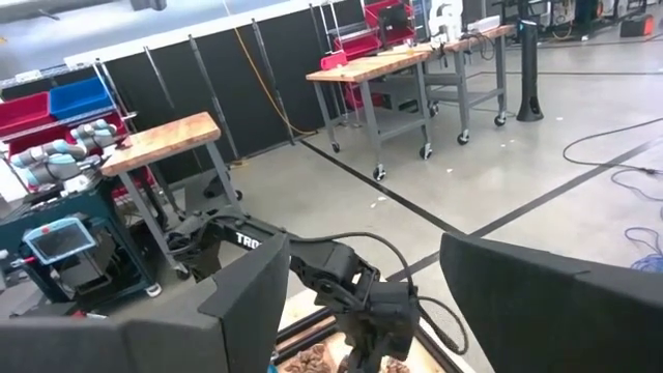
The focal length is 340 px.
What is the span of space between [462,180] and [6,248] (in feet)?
10.46

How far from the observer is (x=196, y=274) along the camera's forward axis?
57.5cm

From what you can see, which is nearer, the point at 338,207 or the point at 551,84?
the point at 338,207

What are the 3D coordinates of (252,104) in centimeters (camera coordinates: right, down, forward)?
(-111.6, -117.7, 463.5)

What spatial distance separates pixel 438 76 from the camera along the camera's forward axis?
3378 millimetres

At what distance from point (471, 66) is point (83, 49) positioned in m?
4.93

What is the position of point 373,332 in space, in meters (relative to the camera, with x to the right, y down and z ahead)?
(0.065, 0.228, 0.533)

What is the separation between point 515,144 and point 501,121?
515mm

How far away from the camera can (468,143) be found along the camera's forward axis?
11.267ft

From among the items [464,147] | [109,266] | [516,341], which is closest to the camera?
[516,341]

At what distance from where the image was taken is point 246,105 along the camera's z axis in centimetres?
461.1

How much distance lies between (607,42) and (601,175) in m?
4.41

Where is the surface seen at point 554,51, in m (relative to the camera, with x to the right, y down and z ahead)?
(3.740, -2.321, 5.585)

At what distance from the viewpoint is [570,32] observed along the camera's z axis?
5.81 m

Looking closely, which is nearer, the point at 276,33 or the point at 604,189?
the point at 604,189

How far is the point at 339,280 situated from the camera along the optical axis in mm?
466

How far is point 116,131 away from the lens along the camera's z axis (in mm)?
3143

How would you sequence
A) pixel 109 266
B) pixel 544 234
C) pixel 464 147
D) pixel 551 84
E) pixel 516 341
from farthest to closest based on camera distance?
pixel 551 84 → pixel 464 147 → pixel 109 266 → pixel 544 234 → pixel 516 341

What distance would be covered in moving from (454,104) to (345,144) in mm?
1630

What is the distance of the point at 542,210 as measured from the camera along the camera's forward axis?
220.6 cm

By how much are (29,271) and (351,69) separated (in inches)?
114.15

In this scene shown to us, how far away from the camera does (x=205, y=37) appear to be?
13.766ft
